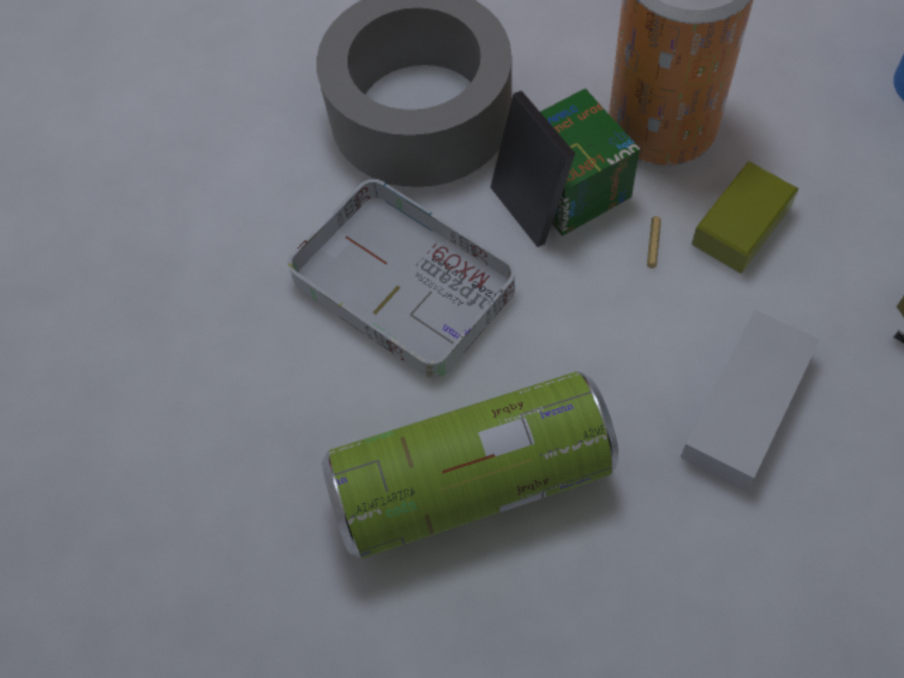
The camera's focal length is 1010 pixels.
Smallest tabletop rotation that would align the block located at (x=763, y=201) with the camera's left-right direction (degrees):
52
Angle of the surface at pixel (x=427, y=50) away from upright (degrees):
0
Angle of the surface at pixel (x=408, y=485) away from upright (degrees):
68
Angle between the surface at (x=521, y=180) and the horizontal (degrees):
77
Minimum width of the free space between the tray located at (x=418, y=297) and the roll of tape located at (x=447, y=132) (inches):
0.4
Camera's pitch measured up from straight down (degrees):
28
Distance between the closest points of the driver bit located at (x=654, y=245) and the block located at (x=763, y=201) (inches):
0.7
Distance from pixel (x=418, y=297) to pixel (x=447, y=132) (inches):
3.6
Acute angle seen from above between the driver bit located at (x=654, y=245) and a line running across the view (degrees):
80
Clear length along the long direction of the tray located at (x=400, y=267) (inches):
4.1
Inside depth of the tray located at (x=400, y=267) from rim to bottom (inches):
0.6
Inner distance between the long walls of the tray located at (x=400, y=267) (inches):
2.8
